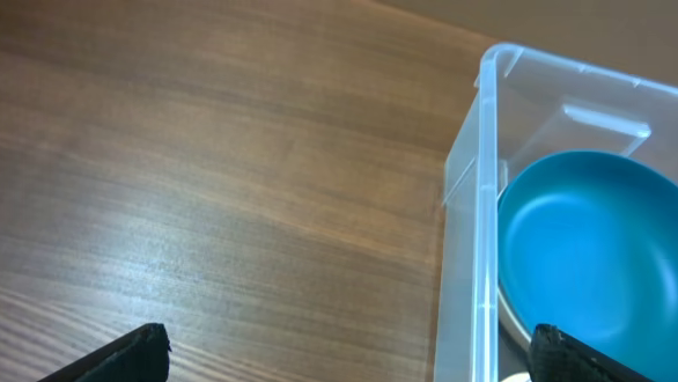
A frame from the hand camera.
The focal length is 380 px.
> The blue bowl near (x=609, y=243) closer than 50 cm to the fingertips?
Yes.
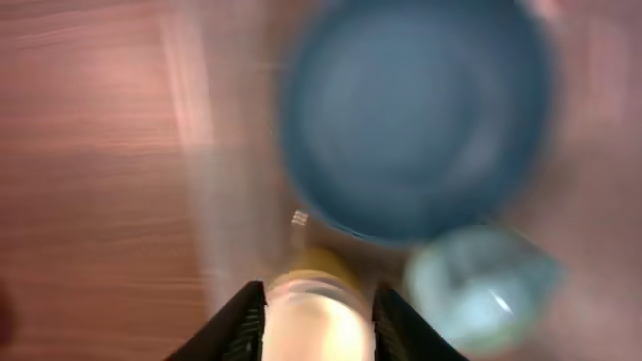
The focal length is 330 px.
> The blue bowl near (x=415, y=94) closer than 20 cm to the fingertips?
No.
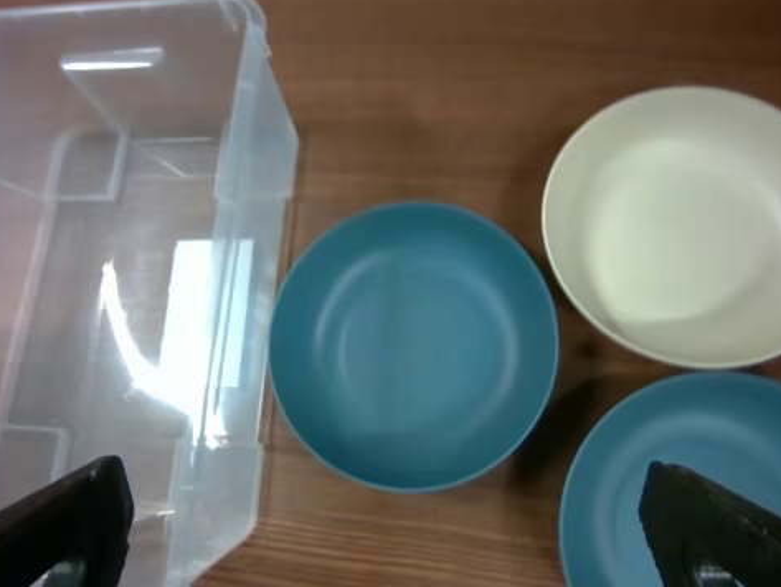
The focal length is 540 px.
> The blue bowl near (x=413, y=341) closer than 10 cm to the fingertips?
No.
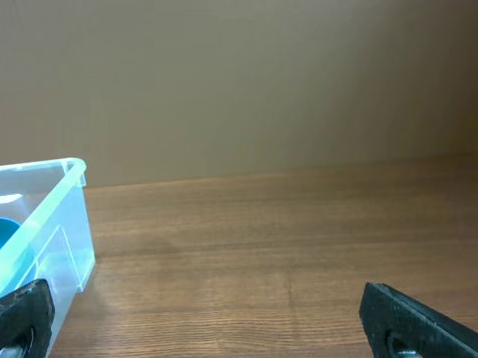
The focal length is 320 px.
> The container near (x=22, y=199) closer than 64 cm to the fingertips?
Yes.
